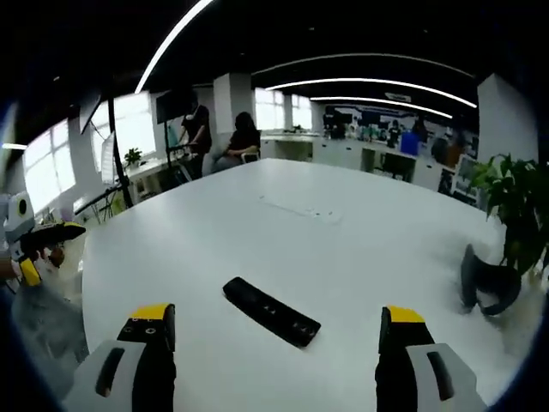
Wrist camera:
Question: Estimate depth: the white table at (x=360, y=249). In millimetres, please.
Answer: 332 mm

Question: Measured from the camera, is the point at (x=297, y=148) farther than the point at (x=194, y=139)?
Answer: yes

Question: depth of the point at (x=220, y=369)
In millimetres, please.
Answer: 151 mm

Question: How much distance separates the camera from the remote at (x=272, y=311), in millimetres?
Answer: 215 mm

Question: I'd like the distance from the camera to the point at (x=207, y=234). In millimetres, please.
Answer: 405 mm

